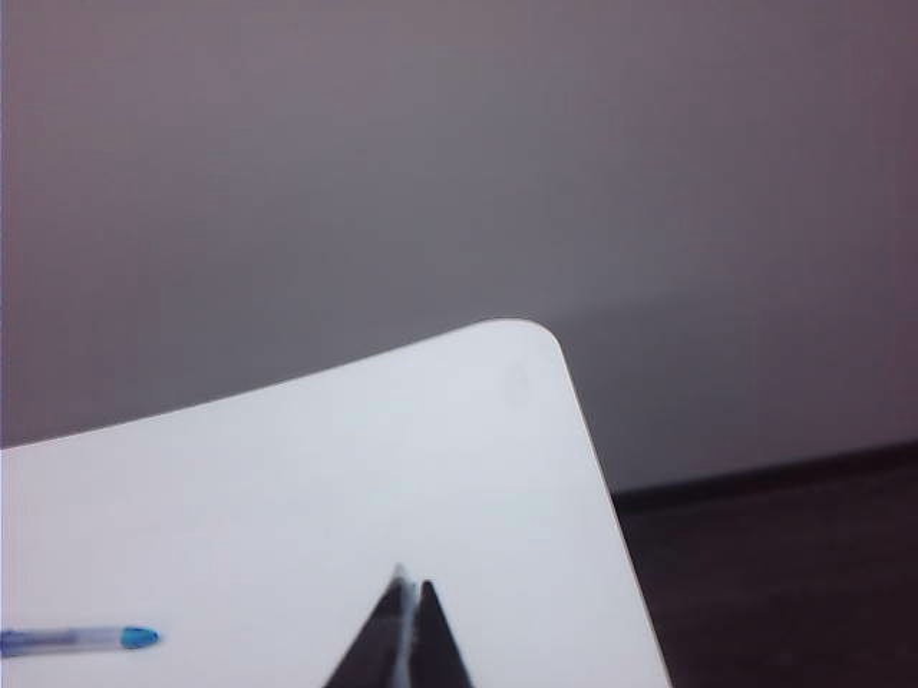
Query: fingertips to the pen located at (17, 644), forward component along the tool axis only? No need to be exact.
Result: 15 centimeters
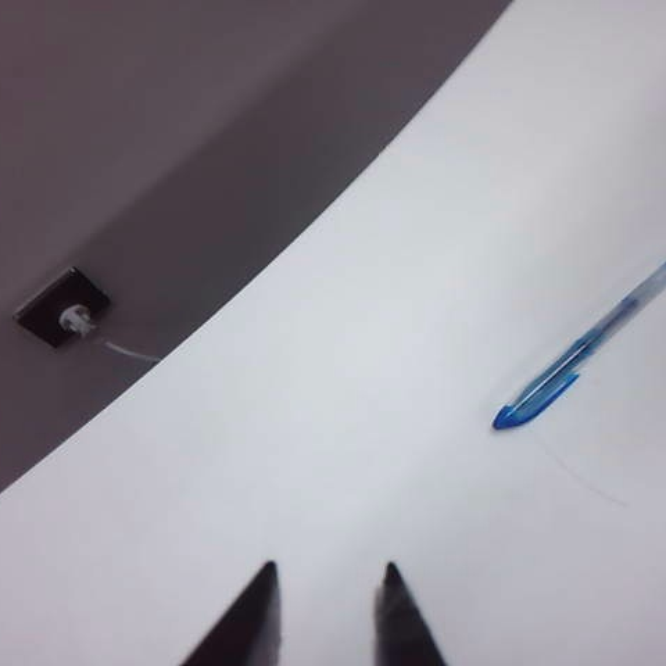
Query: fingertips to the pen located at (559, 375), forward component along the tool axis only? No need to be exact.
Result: 22 centimeters
